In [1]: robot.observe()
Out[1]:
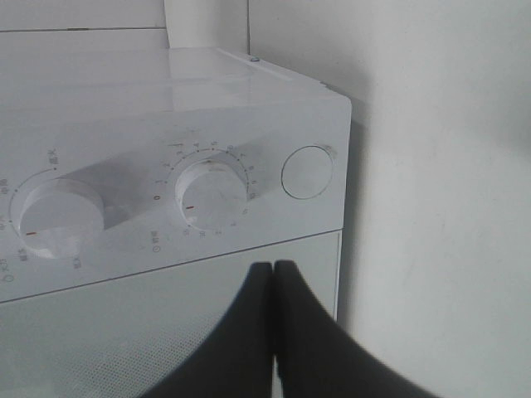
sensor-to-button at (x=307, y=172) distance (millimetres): 253
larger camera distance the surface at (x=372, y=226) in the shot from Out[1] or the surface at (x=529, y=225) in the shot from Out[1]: surface at (x=372, y=226) in the shot from Out[1]
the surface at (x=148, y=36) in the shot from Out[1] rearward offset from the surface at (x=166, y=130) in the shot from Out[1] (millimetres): 732
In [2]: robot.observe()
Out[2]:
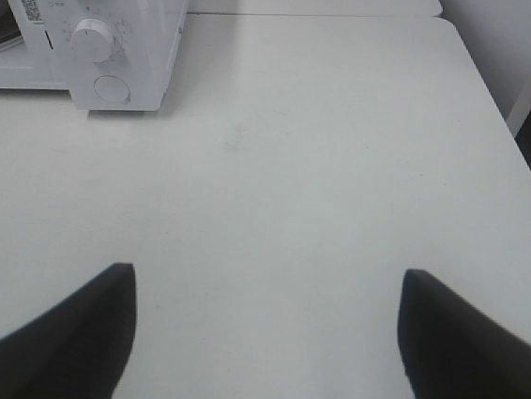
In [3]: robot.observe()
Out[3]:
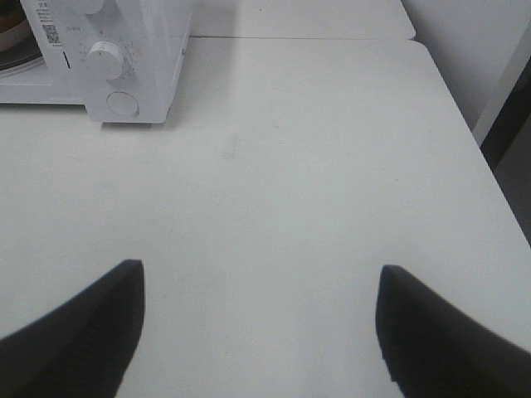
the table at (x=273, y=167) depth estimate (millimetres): 488
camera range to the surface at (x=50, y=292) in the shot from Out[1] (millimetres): 226
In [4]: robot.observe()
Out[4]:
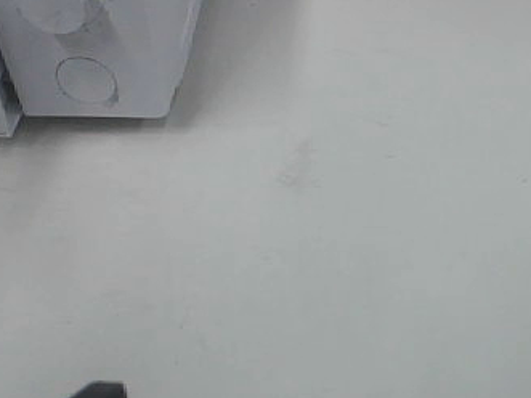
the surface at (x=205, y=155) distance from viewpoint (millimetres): 527
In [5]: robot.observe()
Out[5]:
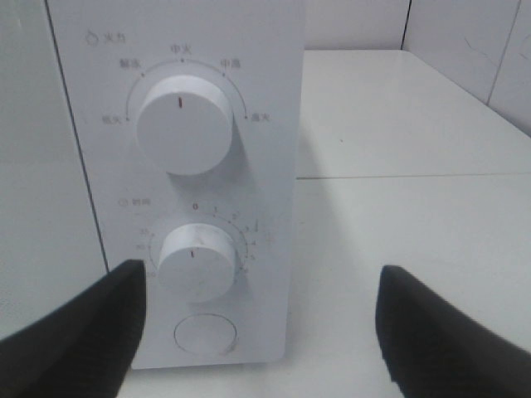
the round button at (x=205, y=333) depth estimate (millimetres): 239
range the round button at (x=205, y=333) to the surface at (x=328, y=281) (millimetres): 135
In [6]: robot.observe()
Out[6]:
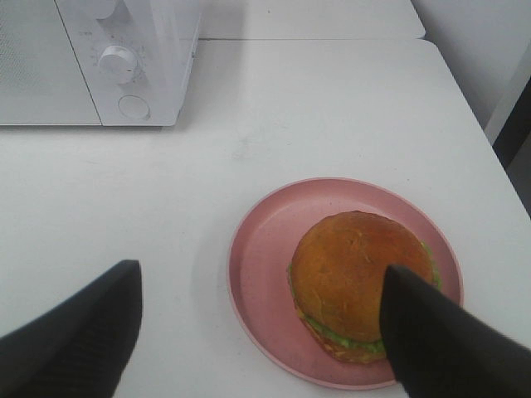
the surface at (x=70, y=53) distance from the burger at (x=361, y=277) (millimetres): 382
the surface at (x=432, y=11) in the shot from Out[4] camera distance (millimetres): 627
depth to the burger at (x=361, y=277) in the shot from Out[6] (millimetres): 286
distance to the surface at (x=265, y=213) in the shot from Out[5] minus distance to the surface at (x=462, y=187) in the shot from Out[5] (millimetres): -277
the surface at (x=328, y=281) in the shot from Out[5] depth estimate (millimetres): 342
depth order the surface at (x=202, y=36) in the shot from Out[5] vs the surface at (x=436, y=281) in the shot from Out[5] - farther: surface at (x=436, y=281) in the shot from Out[5]
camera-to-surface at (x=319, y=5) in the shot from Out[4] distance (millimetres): 641
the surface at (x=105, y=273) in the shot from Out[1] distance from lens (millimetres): 233
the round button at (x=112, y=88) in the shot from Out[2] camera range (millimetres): 495
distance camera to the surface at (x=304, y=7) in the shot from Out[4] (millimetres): 642
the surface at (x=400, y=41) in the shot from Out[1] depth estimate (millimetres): 227
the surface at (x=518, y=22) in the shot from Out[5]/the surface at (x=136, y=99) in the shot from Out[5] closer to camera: surface at (x=136, y=99) in the shot from Out[5]
